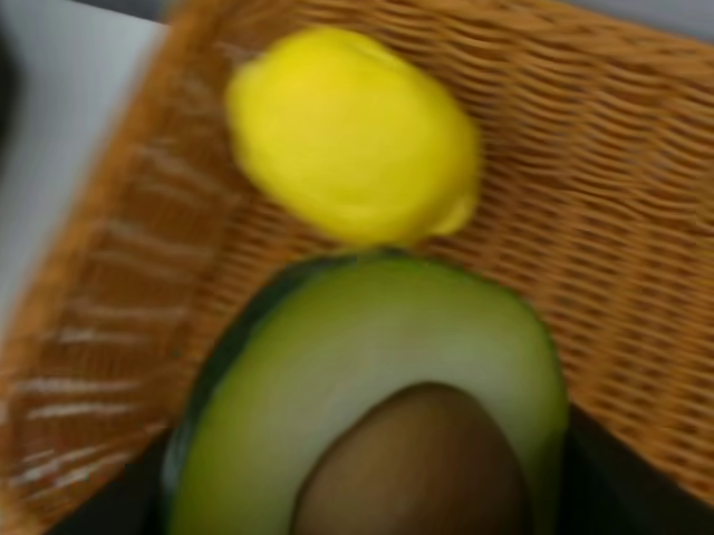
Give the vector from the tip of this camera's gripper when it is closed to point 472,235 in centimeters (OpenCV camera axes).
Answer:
(4.2, -4.5, 14.6)

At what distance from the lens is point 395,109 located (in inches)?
8.03

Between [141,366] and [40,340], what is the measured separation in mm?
53

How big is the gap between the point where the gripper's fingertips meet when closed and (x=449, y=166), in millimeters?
113

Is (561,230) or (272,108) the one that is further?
(561,230)

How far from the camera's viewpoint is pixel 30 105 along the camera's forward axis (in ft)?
0.971

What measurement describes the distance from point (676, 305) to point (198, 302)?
0.183 meters

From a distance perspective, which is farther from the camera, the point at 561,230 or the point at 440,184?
the point at 561,230

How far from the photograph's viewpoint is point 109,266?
0.218 m

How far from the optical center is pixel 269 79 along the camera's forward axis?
0.687ft

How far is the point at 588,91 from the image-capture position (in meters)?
0.232

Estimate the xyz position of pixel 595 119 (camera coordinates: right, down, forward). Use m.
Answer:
(0.084, -0.054, 0.238)

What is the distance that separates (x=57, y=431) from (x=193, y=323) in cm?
6.6

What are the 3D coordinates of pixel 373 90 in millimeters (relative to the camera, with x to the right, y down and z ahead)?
(6, -55, 203)

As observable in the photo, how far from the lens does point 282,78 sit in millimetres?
206

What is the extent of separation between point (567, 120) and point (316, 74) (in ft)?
0.317

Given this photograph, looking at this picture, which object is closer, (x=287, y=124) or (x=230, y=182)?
(x=287, y=124)

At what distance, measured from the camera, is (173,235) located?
24.0 centimetres

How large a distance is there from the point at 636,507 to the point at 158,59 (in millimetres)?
194

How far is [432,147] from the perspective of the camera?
0.204 meters

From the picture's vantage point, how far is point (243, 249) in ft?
0.887

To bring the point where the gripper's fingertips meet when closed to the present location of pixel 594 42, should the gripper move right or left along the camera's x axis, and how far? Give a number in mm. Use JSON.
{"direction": "right", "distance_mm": 70}

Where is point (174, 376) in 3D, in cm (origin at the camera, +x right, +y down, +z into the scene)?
(-7.0, 4.1, 26.3)

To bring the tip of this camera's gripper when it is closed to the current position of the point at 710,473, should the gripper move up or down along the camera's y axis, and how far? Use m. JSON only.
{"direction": "down", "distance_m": 0.040}
